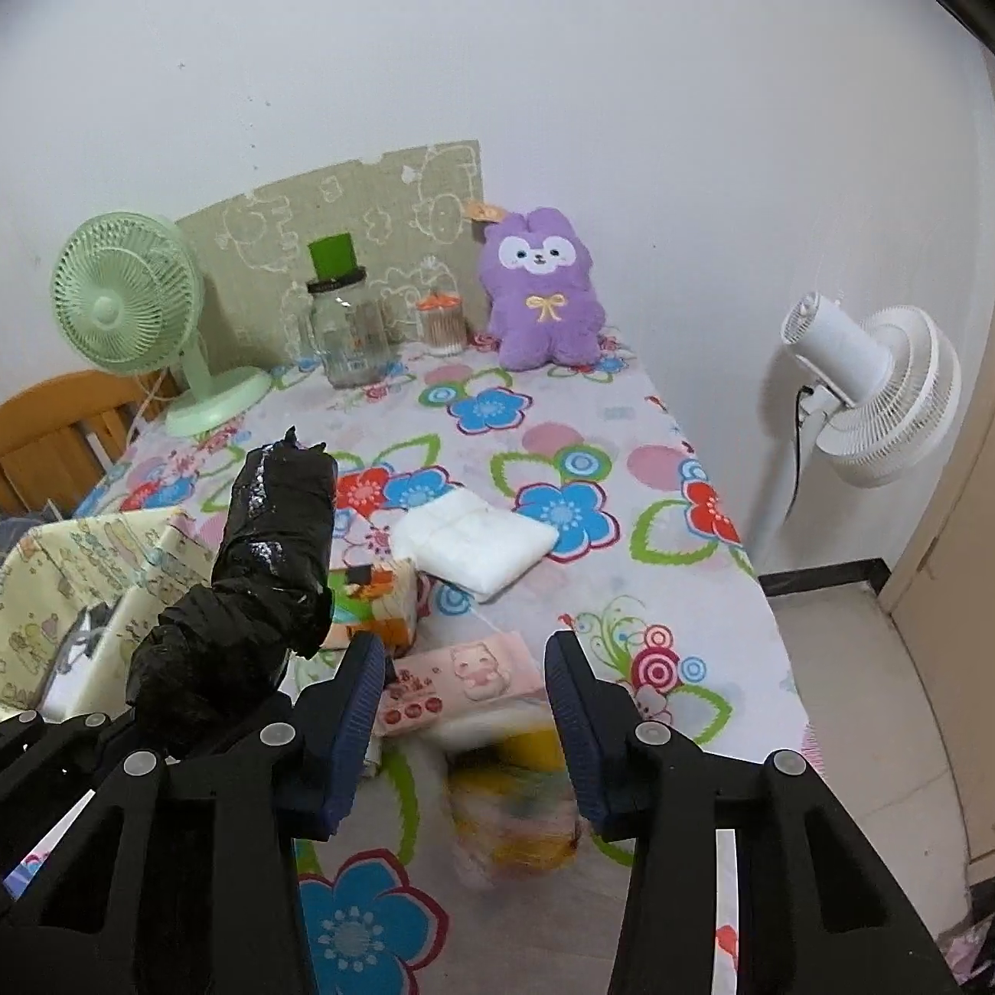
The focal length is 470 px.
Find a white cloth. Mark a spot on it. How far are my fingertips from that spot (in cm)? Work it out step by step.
Where the fingertips would meet: pixel (467, 654), depth ≈ 12.9 cm
White cloth: pixel (473, 543), depth ≈ 28.8 cm
Ahead = object depth − fingertip depth = 28.8 − 12.9 = 15.9 cm
Right of the fingertips ≈ 0.5 cm
Down from the fingertips ≈ -2.5 cm
Distance = √(ahead² + right² + down²) = √(15.9² + 0.5² + (-2.5)²) = 16.1 cm
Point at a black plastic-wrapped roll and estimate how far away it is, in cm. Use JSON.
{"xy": [209, 661], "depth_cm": 9.5}
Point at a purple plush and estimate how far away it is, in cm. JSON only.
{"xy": [533, 260], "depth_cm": 47.5}
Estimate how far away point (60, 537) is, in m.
0.256
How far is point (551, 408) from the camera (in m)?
0.443
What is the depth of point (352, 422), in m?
0.480
